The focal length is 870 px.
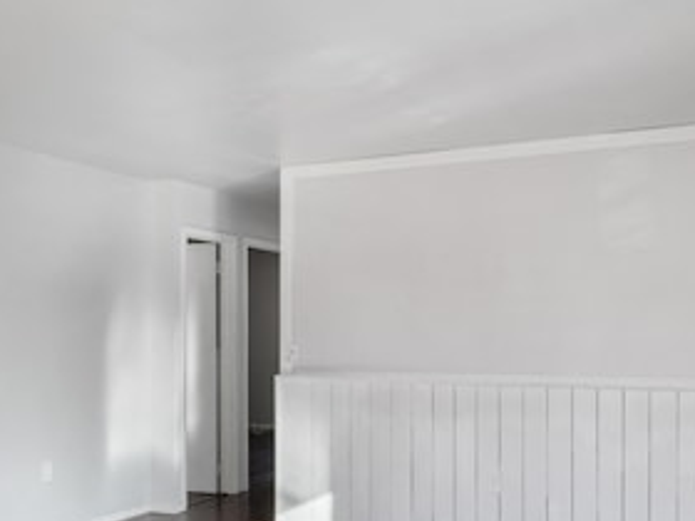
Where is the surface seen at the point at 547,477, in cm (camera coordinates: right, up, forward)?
(110, -121, 476)

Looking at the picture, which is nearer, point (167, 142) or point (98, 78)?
point (98, 78)

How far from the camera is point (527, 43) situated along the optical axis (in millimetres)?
3435

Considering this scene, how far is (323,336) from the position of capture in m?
5.63

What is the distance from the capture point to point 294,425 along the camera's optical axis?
18.1 feet

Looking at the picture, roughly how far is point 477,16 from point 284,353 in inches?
122

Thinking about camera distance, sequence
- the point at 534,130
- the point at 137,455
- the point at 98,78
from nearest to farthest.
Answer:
the point at 98,78
the point at 534,130
the point at 137,455

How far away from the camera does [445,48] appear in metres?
3.49

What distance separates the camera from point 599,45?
347cm

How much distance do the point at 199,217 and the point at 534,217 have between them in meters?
2.51

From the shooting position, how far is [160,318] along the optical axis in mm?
6061

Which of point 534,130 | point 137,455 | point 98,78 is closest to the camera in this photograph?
point 98,78

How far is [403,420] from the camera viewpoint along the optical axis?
5173mm

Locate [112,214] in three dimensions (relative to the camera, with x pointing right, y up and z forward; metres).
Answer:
(-1.56, 0.29, 5.83)

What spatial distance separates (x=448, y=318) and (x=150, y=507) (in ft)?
8.31

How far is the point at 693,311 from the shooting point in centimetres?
465

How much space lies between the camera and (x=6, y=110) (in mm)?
4320

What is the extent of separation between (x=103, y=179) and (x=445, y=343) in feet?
8.11

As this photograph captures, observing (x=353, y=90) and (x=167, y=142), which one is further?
(x=167, y=142)

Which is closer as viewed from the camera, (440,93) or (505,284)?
(440,93)

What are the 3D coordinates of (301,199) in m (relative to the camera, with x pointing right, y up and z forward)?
(-0.30, 0.38, 5.75)

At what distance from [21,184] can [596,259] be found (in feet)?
10.9

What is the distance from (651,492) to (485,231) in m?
1.72
